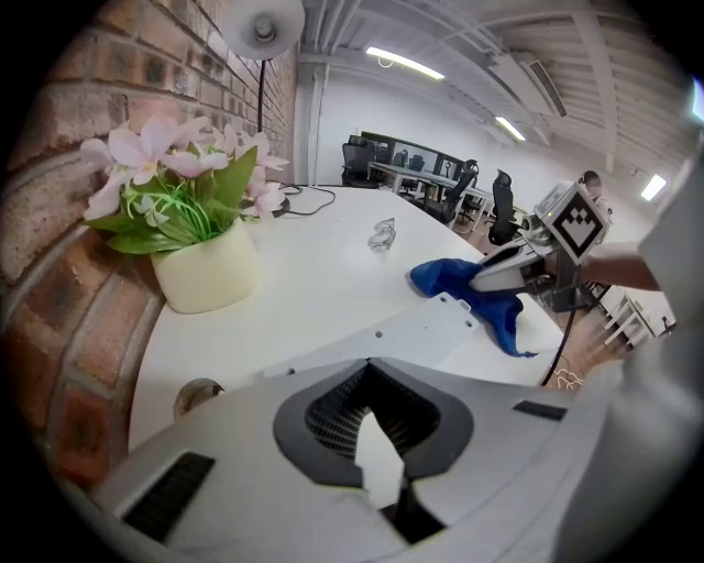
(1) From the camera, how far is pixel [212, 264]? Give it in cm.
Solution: Roughly 12.7 cm from the viewpoint.
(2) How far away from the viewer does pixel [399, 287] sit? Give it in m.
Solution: Its depth is about 0.225 m.
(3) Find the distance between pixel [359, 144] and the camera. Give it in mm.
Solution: 2351 mm from the camera.
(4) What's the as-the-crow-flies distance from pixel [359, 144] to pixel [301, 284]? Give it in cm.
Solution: approx 307.2 cm
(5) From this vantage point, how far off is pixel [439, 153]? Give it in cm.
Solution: 324.5 cm.
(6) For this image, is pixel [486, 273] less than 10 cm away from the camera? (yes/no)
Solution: No.
